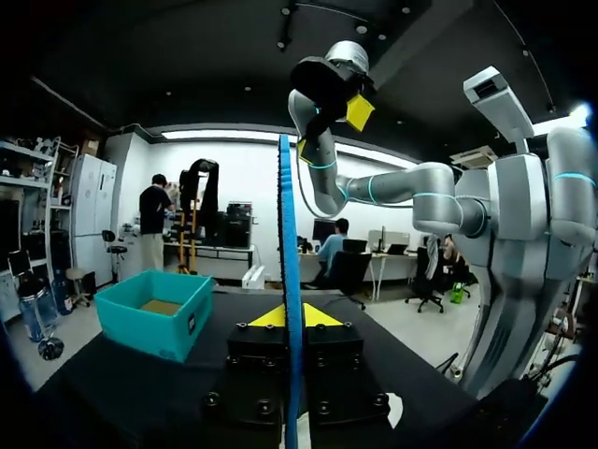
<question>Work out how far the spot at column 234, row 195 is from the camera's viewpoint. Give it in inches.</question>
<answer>About 122.7 in from the camera.</answer>
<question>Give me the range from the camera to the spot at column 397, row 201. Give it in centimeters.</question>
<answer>51.5 cm.</answer>
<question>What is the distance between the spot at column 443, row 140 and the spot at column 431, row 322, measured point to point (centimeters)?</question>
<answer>Just about 365.4 cm.</answer>
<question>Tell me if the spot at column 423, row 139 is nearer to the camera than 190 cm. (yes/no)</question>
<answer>No</answer>
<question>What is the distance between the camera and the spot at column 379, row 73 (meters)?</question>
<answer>The depth is 1.581 m.</answer>
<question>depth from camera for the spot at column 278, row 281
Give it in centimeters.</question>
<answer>About 323.1 cm.</answer>
